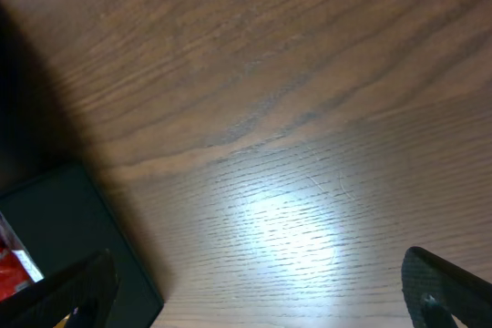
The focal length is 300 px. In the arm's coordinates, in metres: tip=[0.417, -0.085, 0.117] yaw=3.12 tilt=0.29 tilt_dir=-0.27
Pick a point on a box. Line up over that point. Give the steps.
Box: at (39, 187)
Going straight down, the gripper lands at: (305, 150)
Gap right in the image ≈ -0.207 m
Gap up in the image ≈ -0.037 m
Image right, in the arm's axes = (cos(yaw), sin(yaw)) = (cos(3.12), sin(3.12)) = (-1.000, 0.022)
Image up, in the arm's axes = (-sin(yaw), cos(yaw)) = (-0.022, -1.000)
Move = gap right × image right + gap up × image up = -0.207 × (-1.000, 0.022) + (-0.037) × (-0.022, -1.000) = (0.208, 0.032) m
Goal = tip + move = (0.417, -0.085) + (0.208, 0.032) = (0.625, -0.053) m
Length of the move = √(0.208² + 0.032²) = 0.210 m
Lined up before moving (within 0.02 m)? 0.210 ≥ 0.02, so no
